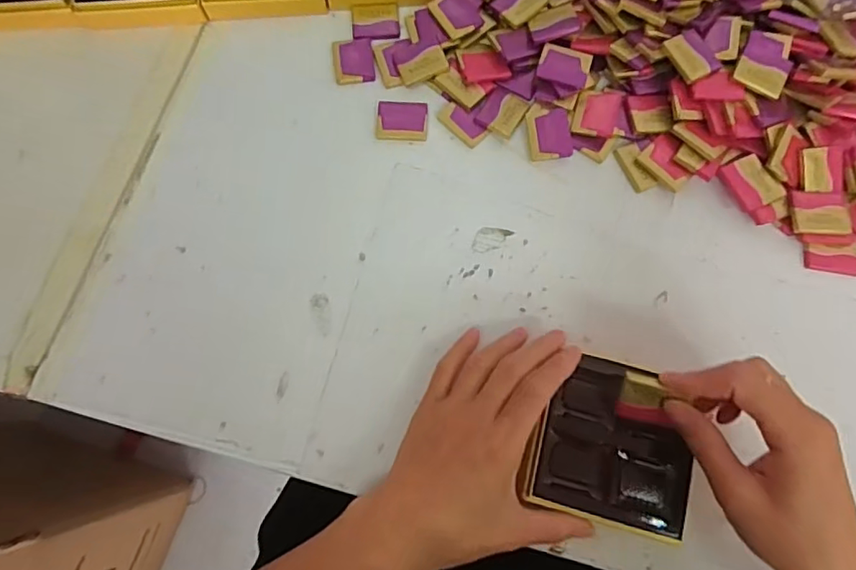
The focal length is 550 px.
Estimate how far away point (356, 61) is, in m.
0.44
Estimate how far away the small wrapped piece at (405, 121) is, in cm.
42.9
